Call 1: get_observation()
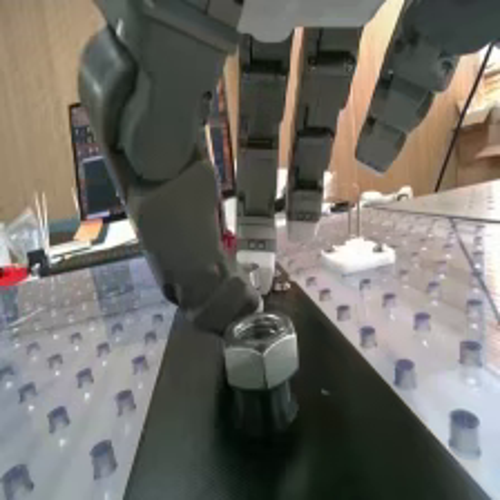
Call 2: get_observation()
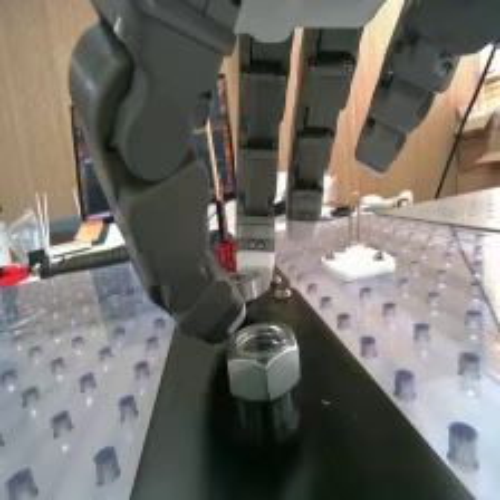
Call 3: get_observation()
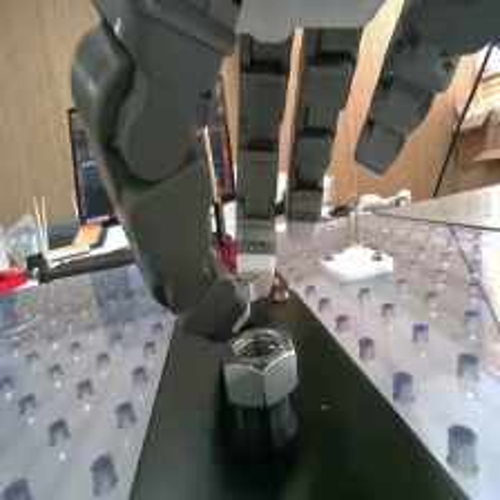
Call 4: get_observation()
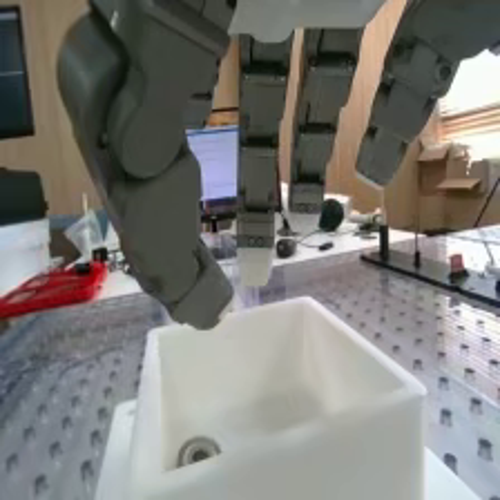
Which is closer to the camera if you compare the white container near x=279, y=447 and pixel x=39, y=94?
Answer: white container near x=279, y=447
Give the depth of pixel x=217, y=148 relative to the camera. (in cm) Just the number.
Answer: 116.5
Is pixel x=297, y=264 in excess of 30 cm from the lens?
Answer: Yes
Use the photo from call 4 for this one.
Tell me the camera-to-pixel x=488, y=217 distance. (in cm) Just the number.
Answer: 259.1
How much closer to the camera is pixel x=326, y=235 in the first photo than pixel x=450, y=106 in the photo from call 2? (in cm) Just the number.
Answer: 250.4
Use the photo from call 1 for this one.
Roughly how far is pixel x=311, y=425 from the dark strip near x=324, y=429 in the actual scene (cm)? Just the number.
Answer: 0.4
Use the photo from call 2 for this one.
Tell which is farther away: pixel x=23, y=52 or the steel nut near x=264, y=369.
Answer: pixel x=23, y=52
